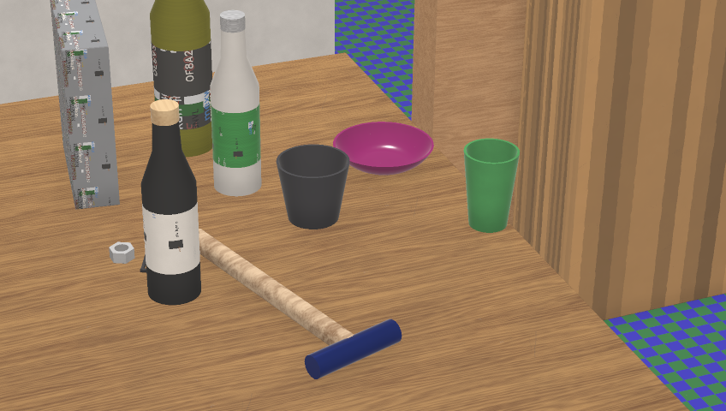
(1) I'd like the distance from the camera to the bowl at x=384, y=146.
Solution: 2.12 m
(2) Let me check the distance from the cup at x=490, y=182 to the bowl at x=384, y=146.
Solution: 0.26 m
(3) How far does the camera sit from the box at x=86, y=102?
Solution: 1.91 m
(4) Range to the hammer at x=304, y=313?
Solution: 1.73 m
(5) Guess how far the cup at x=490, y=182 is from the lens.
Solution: 1.89 m
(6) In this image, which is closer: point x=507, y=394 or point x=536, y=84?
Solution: point x=507, y=394
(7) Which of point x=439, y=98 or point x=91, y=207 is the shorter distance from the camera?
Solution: point x=91, y=207
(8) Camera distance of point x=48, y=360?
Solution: 1.68 m
